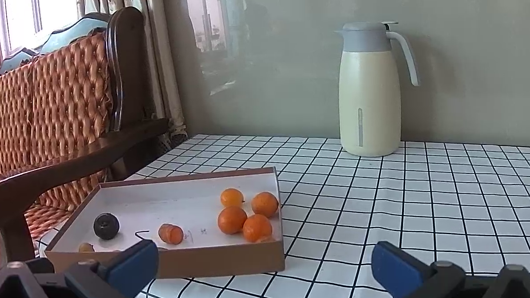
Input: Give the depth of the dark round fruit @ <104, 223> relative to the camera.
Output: It's roughly 47.3 centimetres from the lens.
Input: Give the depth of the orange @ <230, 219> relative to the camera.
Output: It's roughly 45.0 centimetres from the lens.
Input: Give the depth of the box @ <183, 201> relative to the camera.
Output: It's roughly 57.3 centimetres from the lens.
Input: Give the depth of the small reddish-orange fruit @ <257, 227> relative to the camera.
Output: It's roughly 43.2 centimetres from the lens.
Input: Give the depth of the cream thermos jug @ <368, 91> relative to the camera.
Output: It's roughly 62.0 centimetres from the lens.
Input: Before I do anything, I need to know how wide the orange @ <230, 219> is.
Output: It's about 3.9 centimetres across.
